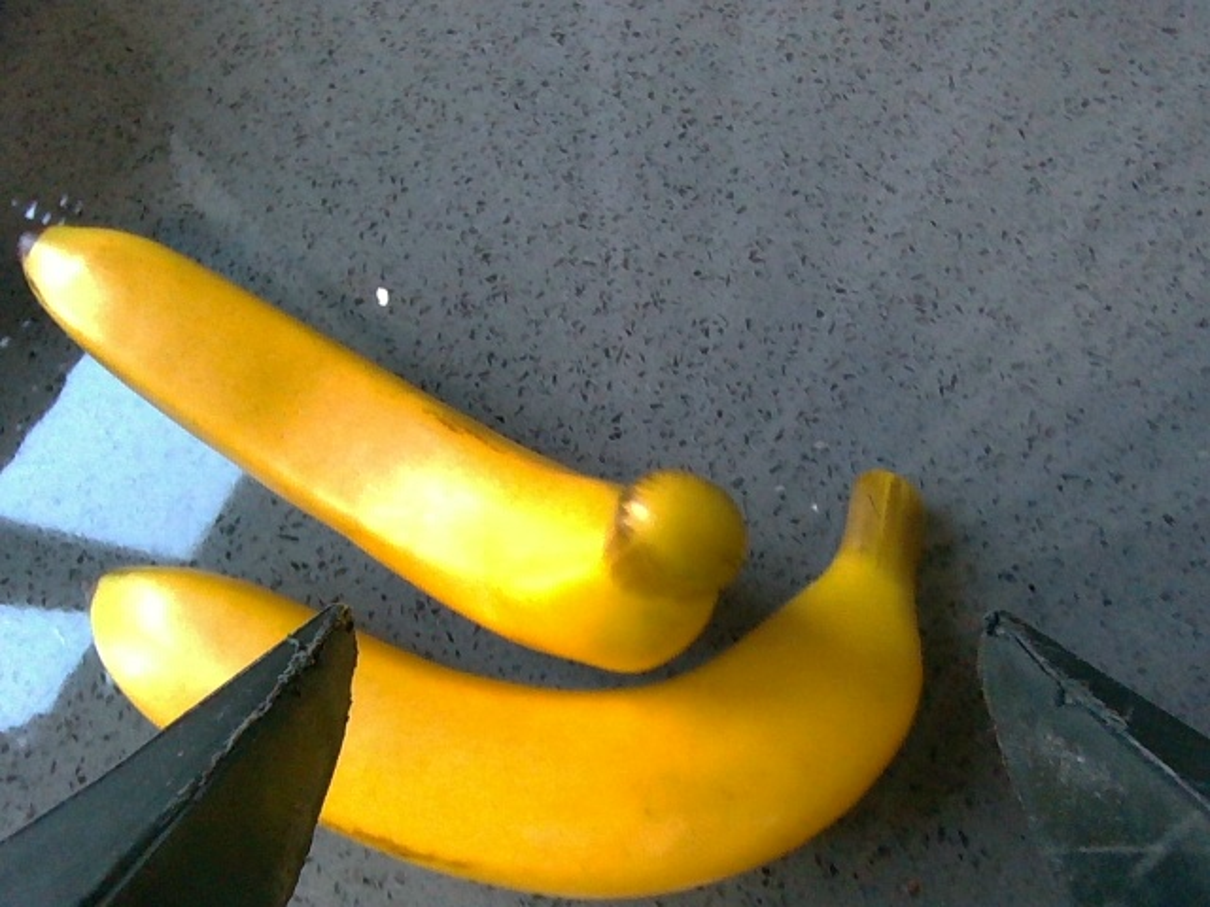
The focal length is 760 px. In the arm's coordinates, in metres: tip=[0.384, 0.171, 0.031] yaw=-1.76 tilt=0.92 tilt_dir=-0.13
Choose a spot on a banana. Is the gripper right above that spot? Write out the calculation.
Banana: at (666, 785)
Spot straight below the gripper: (660, 663)
Offset right in the picture ≈ 0.001 m
Offset up in the picture ≈ -0.019 m
Picture right, in the arm's axes = (cos(yaw), sin(yaw)) = (cos(-1.76), sin(-1.76)) = (-0.188, -0.982)
Picture up, in the arm's axes = (-sin(yaw), cos(yaw)) = (0.982, -0.188)
Move = offset right · picture right + offset up · picture up = 0.001 · (-0.188, -0.982) + (-0.019) · (0.982, -0.188) = (-0.019, 0.003) m
New position = tip + move = (0.384, 0.171) + (-0.019, 0.003) = (0.365, 0.174) m
Length of the move = √((-0.019)² + 0.003²) = 0.019 m
Lined up (within 0.02 m)? 0.019 < 0.02, so yes
